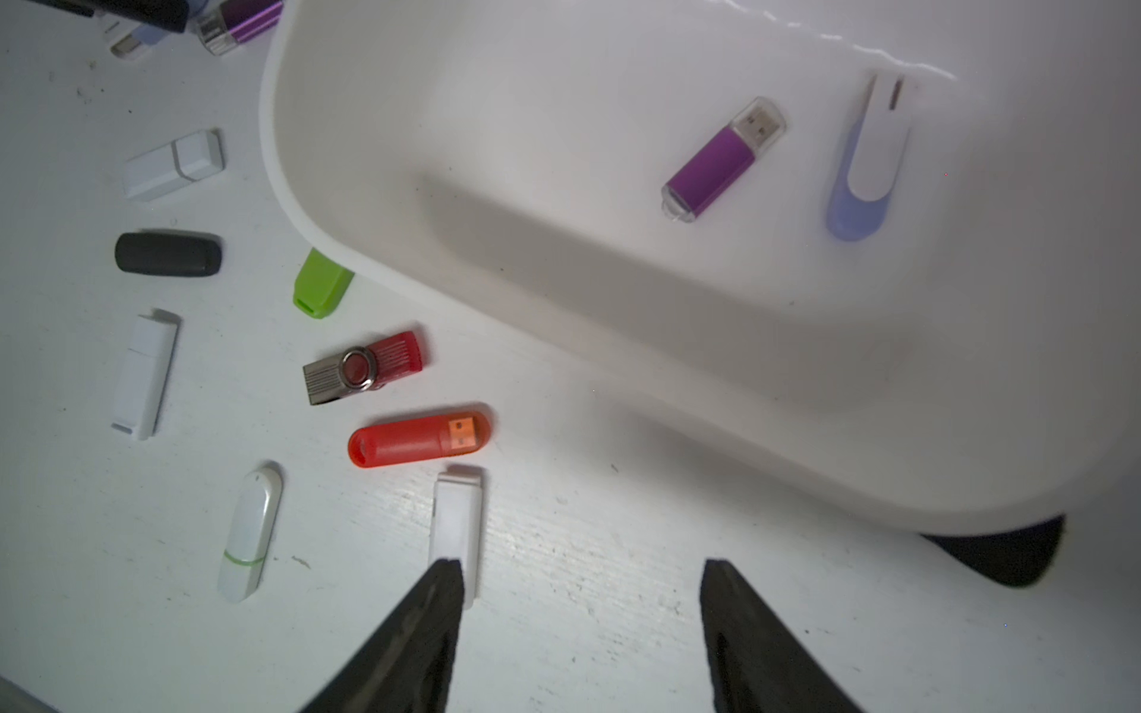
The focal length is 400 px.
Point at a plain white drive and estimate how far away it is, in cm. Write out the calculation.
Location: (456, 525)
Endpoints: (429, 534), (483, 538)
Span in the image = √((483 − 429)² + (538 − 534)²) = 54 px
True span ≈ 2.2 cm
Distance from the camera = focal length × true span / span in the image = 400 × 2.2 / 54 = 16.3 cm
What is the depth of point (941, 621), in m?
0.149
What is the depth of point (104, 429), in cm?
20.0
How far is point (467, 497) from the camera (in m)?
0.167
